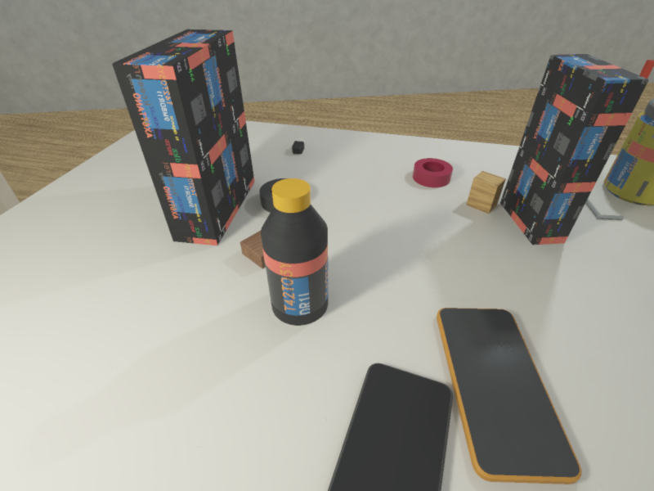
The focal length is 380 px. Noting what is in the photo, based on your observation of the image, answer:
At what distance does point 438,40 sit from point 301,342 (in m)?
2.721

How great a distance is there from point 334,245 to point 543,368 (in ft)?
0.787

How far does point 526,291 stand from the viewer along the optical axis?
38.8 cm

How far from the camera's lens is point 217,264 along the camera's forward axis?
423mm

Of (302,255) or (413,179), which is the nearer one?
(302,255)

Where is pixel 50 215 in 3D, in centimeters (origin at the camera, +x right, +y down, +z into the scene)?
(-36.7, -4.0, 49.8)

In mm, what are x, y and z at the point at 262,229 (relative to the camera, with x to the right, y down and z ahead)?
(-54, -13, 313)

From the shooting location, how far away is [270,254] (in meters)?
0.309

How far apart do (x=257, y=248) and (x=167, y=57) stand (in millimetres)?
200

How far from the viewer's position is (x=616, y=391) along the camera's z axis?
30.4 cm

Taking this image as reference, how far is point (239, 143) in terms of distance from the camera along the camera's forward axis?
0.485 meters

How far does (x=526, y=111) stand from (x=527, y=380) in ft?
8.564

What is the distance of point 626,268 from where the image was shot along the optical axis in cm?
41.4

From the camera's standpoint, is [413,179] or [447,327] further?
[413,179]

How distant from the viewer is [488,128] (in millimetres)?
2232

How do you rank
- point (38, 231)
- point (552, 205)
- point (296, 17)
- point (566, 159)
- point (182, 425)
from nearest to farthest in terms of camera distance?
point (182, 425) < point (566, 159) < point (552, 205) < point (38, 231) < point (296, 17)

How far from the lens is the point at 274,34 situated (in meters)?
2.366
